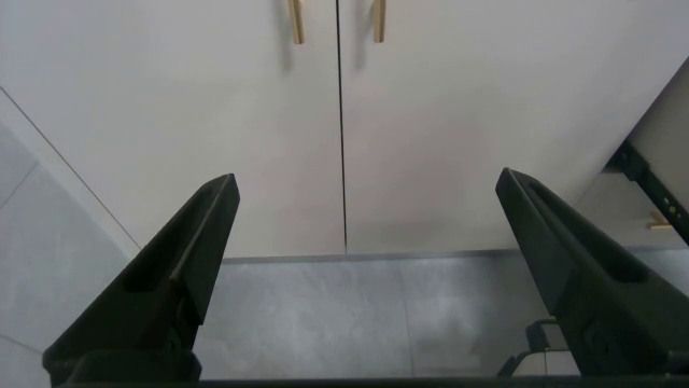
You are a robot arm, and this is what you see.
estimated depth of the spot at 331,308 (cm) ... 78.4
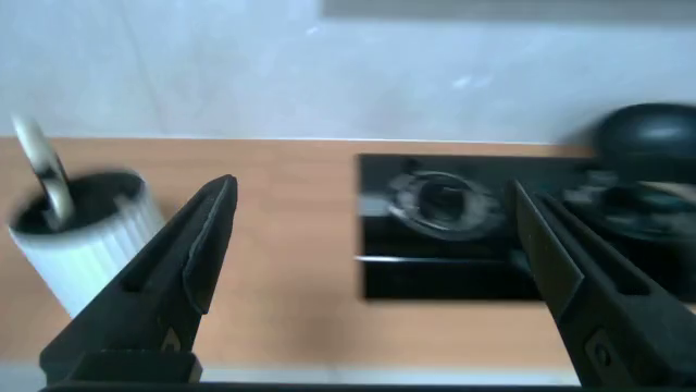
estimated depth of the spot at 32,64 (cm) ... 80.1
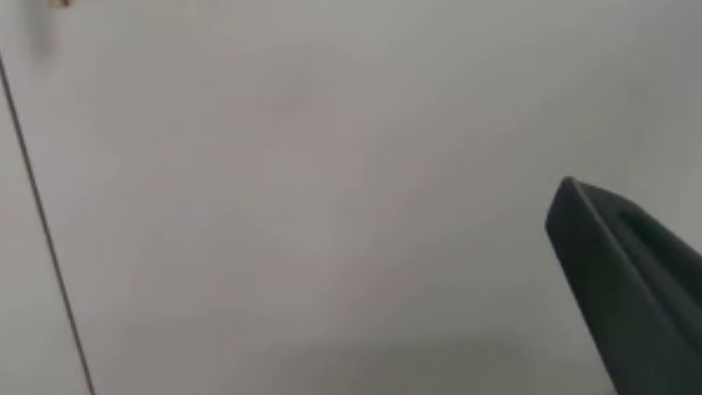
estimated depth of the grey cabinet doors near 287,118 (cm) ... 36.3
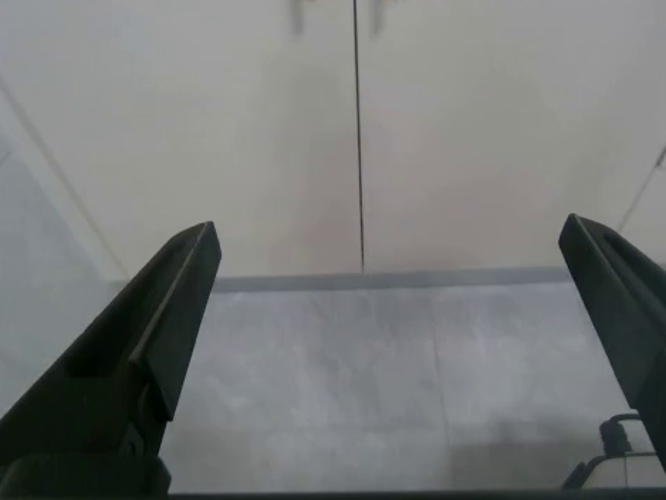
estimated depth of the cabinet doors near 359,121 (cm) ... 56.1
